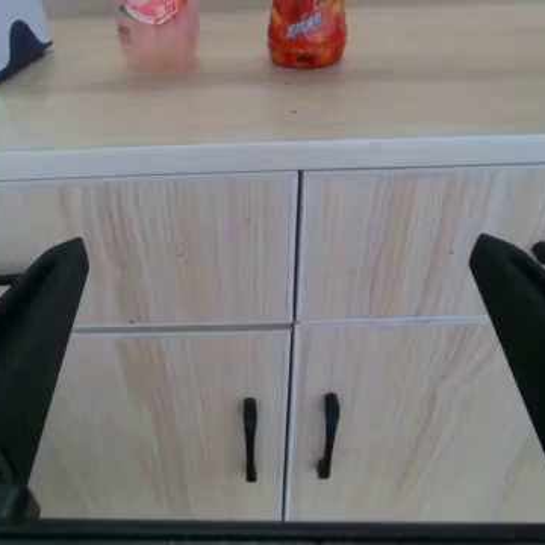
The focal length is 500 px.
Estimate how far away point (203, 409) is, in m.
0.463
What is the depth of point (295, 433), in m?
0.492
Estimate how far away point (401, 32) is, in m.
0.474
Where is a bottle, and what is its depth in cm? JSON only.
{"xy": [306, 24], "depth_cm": 37.3}
